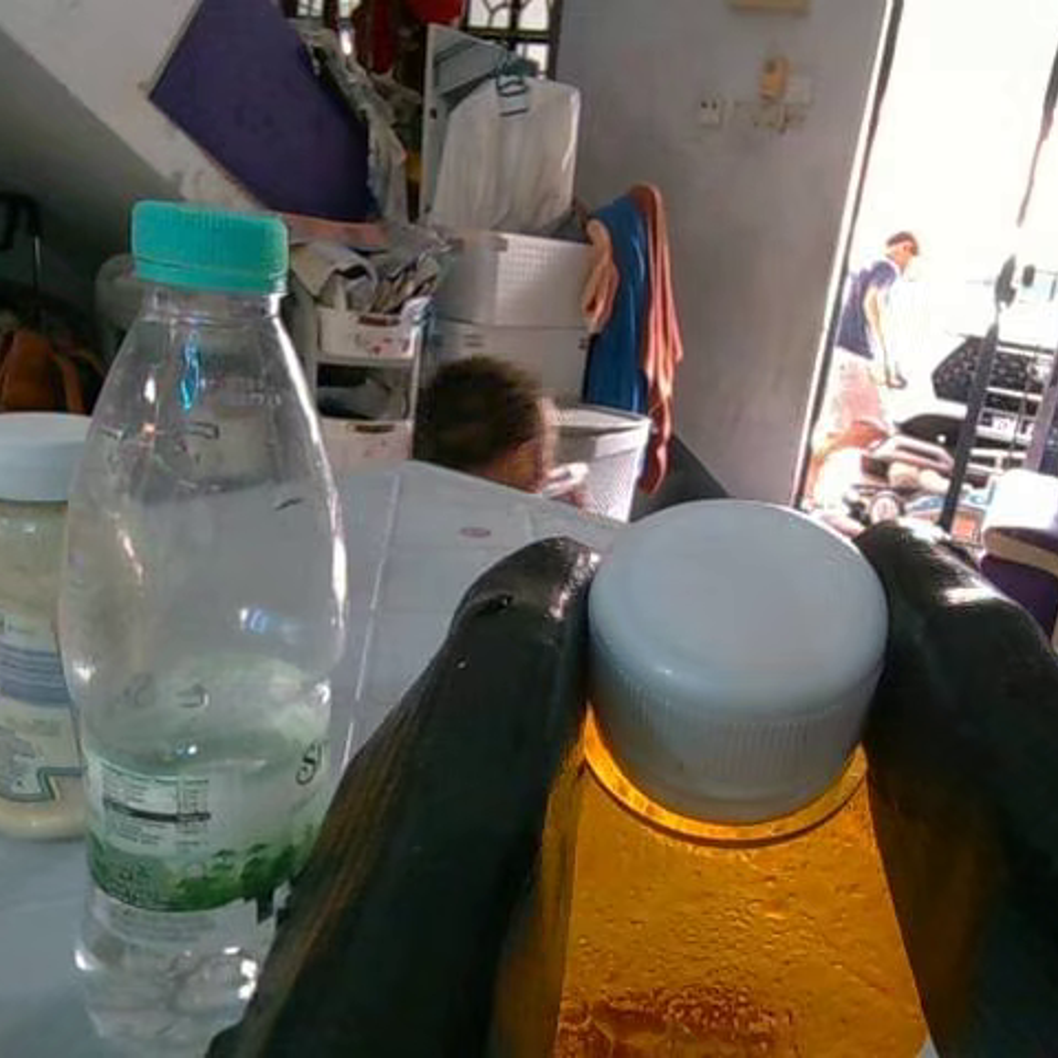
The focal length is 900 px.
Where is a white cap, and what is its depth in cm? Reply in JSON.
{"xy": [739, 618], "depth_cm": 7.8}
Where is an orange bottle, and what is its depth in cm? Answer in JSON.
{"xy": [732, 926], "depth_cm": 9.4}
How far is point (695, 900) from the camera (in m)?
0.092
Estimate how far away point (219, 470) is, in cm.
18.9
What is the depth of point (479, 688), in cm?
6.5
